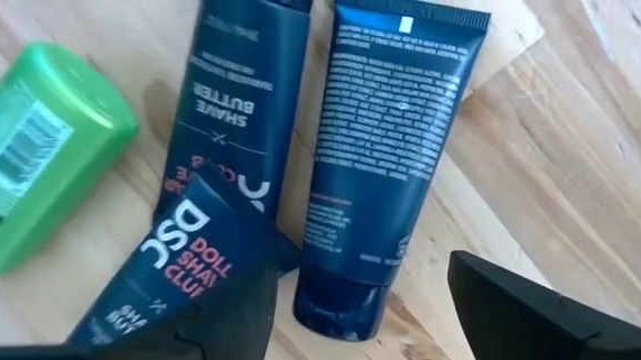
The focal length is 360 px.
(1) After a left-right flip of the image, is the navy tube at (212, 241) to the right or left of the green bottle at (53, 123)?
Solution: Left.
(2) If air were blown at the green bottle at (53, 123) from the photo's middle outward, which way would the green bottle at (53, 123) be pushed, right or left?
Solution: Left.
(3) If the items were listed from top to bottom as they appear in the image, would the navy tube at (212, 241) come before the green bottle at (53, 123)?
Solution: No.
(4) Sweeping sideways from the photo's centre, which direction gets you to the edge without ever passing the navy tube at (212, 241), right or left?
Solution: Right.
